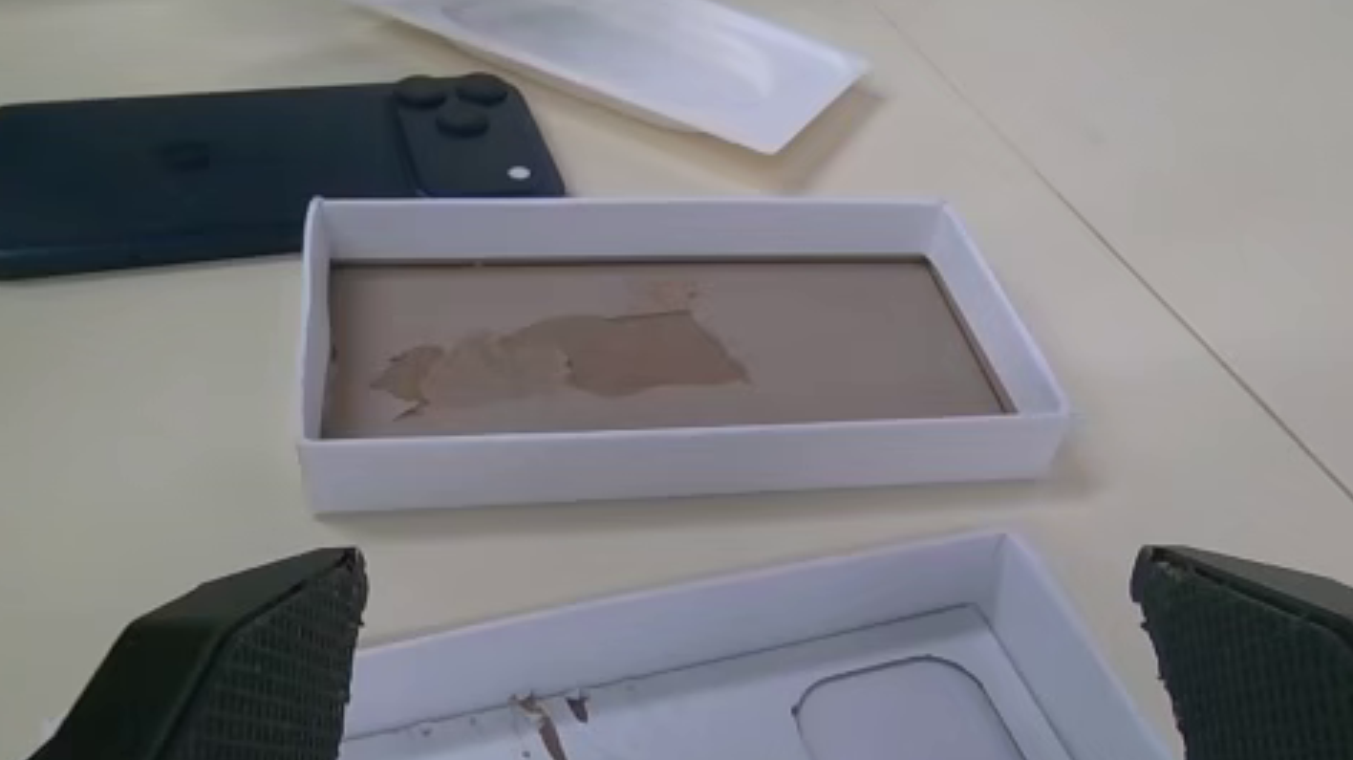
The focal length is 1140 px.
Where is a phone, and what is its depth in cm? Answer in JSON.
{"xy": [167, 179], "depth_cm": 31.5}
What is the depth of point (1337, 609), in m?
0.077
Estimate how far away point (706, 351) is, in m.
0.295
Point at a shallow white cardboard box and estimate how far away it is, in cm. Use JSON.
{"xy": [448, 468], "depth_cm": 24.6}
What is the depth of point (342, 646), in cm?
9.6
